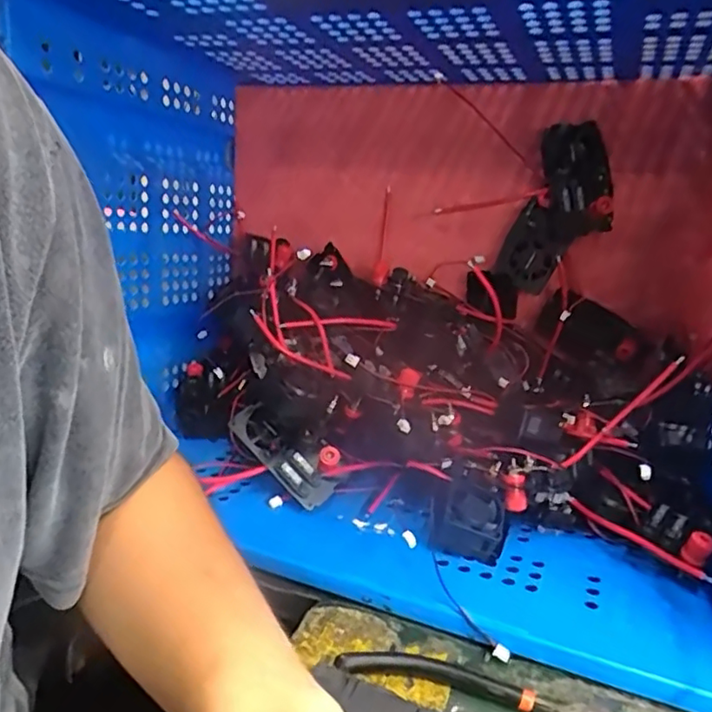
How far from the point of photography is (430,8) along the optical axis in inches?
15.80

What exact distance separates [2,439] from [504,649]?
28.7 cm

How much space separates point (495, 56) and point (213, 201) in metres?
0.34

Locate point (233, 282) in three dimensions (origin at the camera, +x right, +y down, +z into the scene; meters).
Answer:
(-0.140, -0.084, 0.695)

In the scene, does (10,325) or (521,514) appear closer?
(10,325)

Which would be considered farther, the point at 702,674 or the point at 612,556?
the point at 612,556

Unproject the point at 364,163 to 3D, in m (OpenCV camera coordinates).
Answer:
(0.009, -0.200, 0.632)

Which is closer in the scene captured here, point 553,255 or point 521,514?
point 521,514

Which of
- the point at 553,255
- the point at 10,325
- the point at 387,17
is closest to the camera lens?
the point at 10,325

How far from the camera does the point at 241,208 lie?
0.71 metres

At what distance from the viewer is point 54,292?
0.21m

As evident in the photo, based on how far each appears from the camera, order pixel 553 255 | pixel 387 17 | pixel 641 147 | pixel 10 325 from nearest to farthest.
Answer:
pixel 10 325
pixel 387 17
pixel 553 255
pixel 641 147

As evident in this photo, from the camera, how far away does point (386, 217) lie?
64.1 cm

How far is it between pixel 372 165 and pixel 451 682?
1.589ft

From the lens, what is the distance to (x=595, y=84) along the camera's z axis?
1.809ft

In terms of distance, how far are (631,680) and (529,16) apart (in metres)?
0.41

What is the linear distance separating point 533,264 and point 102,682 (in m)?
0.48

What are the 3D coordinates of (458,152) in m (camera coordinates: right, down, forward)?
(0.103, -0.203, 0.606)

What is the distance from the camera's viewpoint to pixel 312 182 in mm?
663

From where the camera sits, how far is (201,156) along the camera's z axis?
2.201 feet

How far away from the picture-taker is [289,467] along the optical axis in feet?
1.51

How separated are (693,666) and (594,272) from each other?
35.3 cm

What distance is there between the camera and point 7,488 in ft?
0.74
